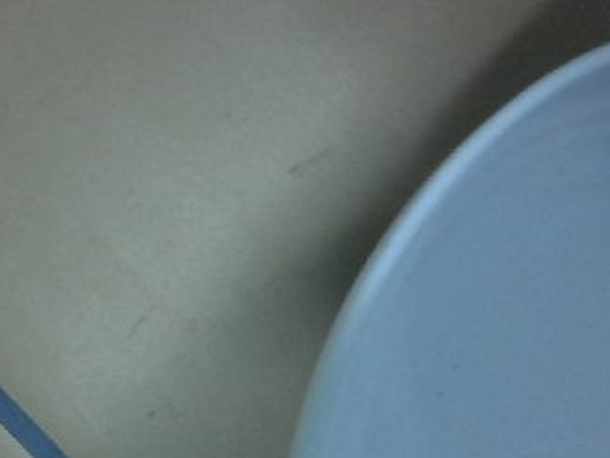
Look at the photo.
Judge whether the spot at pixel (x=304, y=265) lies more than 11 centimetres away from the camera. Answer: yes
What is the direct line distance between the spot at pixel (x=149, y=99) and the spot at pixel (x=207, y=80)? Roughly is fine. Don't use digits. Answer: two centimetres
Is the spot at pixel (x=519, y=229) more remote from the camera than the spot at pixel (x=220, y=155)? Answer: no
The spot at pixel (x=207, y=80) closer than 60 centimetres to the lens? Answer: yes
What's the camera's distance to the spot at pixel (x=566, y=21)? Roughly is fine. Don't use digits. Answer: twenty-five centimetres
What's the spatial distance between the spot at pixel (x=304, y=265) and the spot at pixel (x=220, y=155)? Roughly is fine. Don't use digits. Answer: four centimetres
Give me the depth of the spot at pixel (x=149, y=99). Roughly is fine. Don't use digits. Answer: twenty-six centimetres
